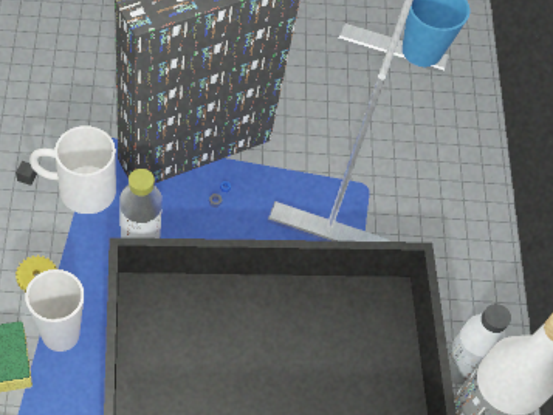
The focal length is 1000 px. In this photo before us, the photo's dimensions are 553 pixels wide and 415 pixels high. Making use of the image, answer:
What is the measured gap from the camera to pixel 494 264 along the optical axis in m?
1.354

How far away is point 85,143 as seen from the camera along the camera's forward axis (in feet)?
4.276

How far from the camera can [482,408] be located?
1.102m

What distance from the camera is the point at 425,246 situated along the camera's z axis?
1.265 m

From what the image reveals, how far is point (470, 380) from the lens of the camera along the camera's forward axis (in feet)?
3.694

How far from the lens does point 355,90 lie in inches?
58.19

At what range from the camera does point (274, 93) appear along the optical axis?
51.81 inches

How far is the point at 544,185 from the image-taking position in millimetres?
2491

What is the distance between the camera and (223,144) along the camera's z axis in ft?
4.455
